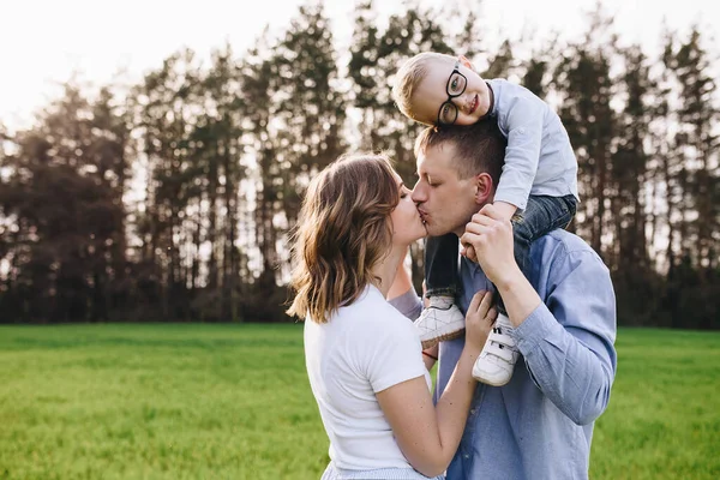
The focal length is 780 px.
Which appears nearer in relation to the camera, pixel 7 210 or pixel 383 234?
pixel 383 234

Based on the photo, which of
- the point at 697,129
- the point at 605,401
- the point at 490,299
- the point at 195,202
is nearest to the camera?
the point at 605,401

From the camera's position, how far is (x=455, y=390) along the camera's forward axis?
247cm

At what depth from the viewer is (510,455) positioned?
2.45m

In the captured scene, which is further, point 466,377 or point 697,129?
point 697,129

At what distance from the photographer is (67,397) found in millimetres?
11945

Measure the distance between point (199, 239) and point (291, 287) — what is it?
150 ft

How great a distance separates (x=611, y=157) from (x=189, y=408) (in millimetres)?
32948

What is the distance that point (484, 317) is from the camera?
254 cm

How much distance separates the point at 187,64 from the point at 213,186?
24.2ft

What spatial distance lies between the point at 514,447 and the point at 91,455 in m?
6.60

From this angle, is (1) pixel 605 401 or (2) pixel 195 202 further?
(2) pixel 195 202

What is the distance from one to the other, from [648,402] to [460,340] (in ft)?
31.1

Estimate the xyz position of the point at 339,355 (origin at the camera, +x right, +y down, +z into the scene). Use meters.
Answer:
(-0.07, 0.36, 2.46)

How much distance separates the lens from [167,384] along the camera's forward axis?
13.2 metres

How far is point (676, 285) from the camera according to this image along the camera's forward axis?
125 feet

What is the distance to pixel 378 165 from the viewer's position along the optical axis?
2693 millimetres

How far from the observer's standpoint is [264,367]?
1578 centimetres

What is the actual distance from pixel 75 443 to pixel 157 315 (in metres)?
39.2

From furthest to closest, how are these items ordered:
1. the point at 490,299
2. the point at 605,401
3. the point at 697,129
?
the point at 697,129 → the point at 490,299 → the point at 605,401

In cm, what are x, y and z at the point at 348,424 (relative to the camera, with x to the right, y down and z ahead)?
(-4, 59, 253)

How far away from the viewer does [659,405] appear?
11156mm

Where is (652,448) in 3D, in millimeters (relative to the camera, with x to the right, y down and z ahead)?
(3065, 2184, 8227)
